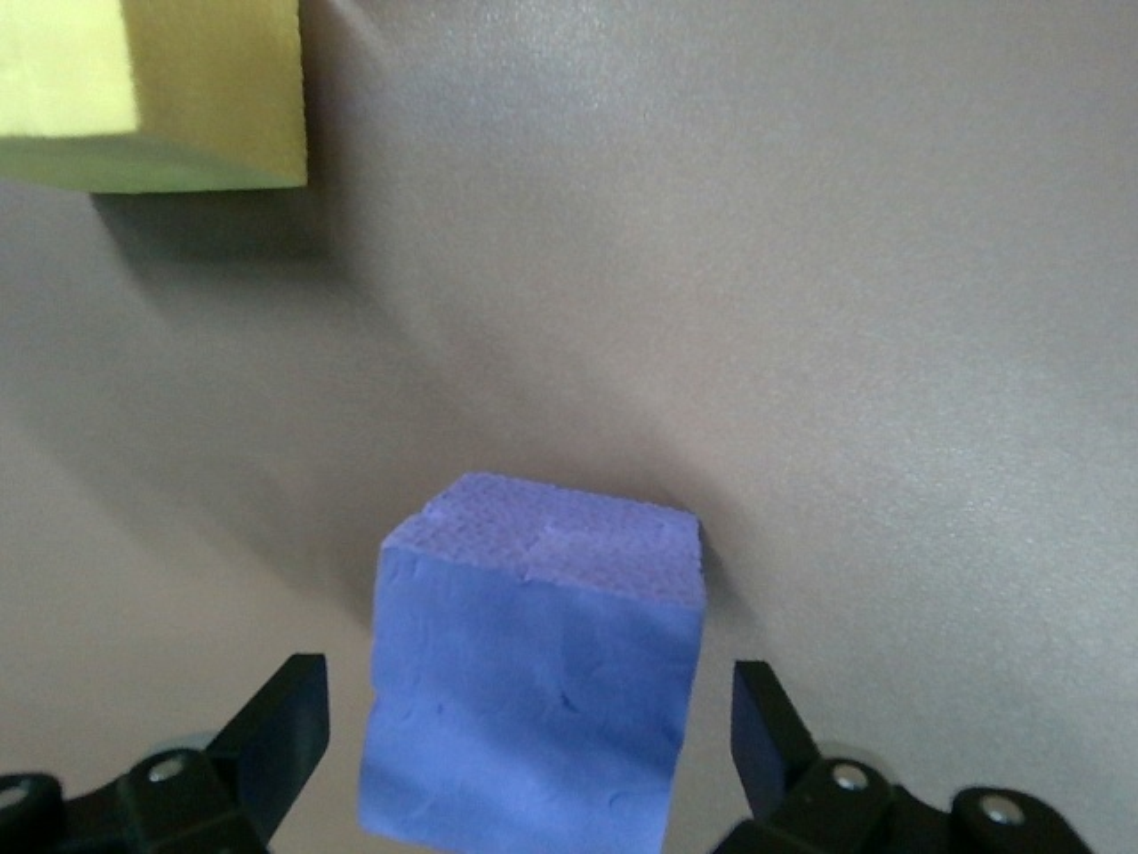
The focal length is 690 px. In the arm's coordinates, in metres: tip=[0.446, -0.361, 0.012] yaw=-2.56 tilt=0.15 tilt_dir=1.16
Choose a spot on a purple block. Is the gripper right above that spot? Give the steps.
Purple block: pixel (539, 609)
Where the gripper would land: (531, 695)
Error right in the picture ≈ 0.009 m
Error up in the picture ≈ 0.039 m
Picture right, in the arm's axes = (cos(yaw), sin(yaw)) = (cos(-2.56), sin(-2.56)) = (-0.836, -0.549)
Picture up, in the arm's axes = (-sin(yaw), cos(yaw)) = (0.549, -0.836)
Move = error right * picture right + error up * picture up = 0.009 * (-0.836, -0.549) + 0.039 * (0.549, -0.836) = (0.014, -0.038) m
Goal = tip + move = (0.446, -0.361) + (0.014, -0.038) = (0.460, -0.399) m
Length of the move = sqrt(0.014^2 + (-0.038)^2) = 0.040 m
Lined up (within 0.02 m)? 0.040 >= 0.02, so no
